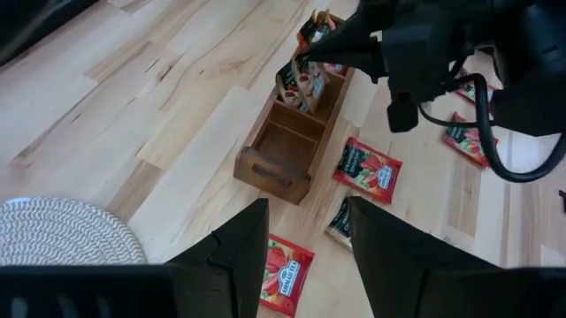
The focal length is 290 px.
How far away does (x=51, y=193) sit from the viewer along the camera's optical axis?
0.27 m

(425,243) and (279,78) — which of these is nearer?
(425,243)

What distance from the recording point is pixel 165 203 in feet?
0.95

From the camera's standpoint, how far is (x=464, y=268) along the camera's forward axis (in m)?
0.06

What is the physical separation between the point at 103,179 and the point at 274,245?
0.608 feet

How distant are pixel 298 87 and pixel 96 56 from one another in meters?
0.26

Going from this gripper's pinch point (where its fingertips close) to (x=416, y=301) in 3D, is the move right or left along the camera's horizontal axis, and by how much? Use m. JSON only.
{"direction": "right", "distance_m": 0.018}

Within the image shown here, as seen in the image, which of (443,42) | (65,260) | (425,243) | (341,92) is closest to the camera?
(425,243)

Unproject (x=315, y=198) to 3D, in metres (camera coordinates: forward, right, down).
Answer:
(0.325, 0.035, 0.041)

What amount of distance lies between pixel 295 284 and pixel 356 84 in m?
0.29

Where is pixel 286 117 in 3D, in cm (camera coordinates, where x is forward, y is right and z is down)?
(33.0, 0.3, -5.1)

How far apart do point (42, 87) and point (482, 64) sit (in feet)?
2.14

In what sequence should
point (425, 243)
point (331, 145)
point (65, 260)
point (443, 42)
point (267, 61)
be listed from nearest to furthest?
point (425, 243)
point (443, 42)
point (65, 260)
point (331, 145)
point (267, 61)

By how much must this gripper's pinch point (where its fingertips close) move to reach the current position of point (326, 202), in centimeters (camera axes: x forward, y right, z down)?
(21.6, 3.8, 2.7)

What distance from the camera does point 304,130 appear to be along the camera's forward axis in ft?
1.11

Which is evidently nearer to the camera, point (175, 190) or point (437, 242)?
point (437, 242)

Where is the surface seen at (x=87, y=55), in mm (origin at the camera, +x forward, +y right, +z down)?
(349, -241, -131)

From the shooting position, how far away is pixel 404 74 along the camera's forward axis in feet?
0.68

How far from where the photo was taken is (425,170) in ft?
1.22

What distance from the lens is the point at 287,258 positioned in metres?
0.29

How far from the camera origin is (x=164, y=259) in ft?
0.88

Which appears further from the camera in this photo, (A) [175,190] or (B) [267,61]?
(B) [267,61]

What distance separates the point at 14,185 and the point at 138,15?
0.26 meters

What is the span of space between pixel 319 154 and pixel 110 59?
28.4 centimetres

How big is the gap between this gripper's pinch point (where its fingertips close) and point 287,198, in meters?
0.20

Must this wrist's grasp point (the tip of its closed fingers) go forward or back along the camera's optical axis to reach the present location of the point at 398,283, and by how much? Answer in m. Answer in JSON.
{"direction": "back", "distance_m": 0.040}

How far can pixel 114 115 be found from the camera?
0.32m
